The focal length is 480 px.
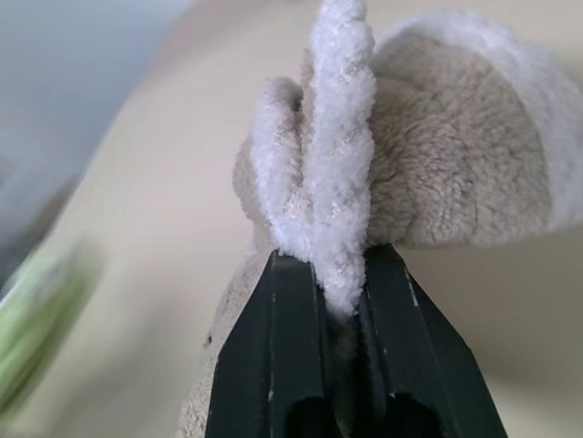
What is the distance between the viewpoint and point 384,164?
80mm

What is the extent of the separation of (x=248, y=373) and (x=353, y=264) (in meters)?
0.022

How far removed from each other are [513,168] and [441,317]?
0.028 metres

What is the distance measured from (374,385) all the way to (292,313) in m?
0.014

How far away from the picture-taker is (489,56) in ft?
0.271

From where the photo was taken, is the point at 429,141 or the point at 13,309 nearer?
the point at 429,141

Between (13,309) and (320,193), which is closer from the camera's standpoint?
(320,193)

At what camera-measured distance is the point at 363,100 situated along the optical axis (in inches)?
2.76

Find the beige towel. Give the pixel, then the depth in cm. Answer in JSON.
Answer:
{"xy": [464, 151], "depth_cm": 7.8}

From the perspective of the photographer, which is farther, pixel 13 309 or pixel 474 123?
pixel 13 309

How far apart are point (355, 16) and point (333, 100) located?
14 mm

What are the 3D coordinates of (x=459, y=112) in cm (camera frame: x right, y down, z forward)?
(2.8, -1.8, 7.9)

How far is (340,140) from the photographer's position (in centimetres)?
7.1

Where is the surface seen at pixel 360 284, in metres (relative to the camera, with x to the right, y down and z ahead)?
(0.010, 0.010, 0.071)

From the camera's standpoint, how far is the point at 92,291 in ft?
1.396

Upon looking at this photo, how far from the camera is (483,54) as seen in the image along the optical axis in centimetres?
8.3

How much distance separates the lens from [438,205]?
7.8cm

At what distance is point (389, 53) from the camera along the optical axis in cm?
8.9
